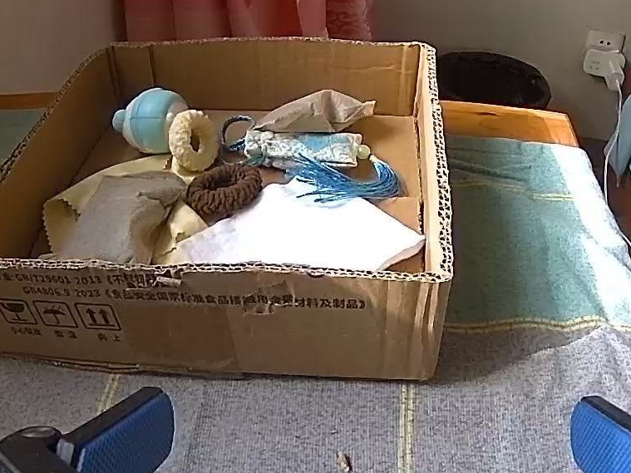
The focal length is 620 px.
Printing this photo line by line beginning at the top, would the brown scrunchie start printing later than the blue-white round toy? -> Yes.
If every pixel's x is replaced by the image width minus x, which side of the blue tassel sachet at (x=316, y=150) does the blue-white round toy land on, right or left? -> Right.
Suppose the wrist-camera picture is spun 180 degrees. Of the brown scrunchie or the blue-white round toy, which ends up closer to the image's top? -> The brown scrunchie.
